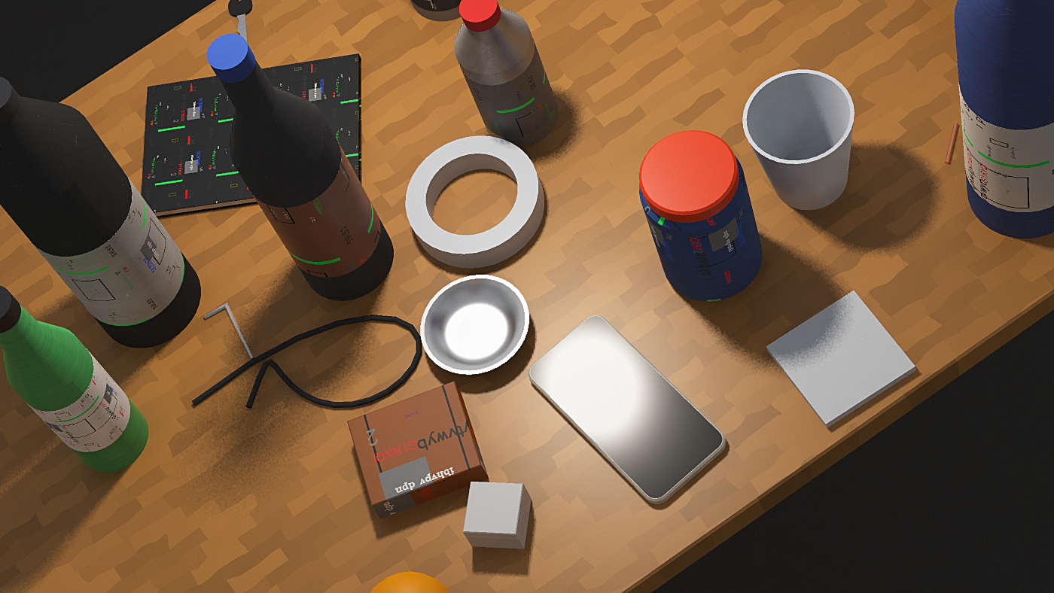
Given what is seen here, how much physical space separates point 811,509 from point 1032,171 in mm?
830

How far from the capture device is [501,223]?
174.0 cm

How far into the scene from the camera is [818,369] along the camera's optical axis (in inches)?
64.58

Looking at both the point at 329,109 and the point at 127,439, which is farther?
the point at 329,109

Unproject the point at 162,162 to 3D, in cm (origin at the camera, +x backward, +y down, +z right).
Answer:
(-185.7, -11.4, -30.9)

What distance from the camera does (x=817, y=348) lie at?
1649mm

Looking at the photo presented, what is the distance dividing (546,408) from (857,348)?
240 mm

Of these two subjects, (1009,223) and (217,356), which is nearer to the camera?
(1009,223)

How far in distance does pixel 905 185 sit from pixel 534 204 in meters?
0.290

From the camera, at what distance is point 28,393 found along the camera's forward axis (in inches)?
63.66

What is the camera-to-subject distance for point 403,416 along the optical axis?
1.675 m

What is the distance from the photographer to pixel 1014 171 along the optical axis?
158.1cm

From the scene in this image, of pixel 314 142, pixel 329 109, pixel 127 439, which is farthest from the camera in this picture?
pixel 329 109

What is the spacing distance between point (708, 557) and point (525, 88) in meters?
0.775

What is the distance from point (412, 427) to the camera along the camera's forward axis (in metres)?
1.669

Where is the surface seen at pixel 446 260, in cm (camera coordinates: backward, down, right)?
(-175.5, -2.9, -6.5)

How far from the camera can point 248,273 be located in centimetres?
179.8
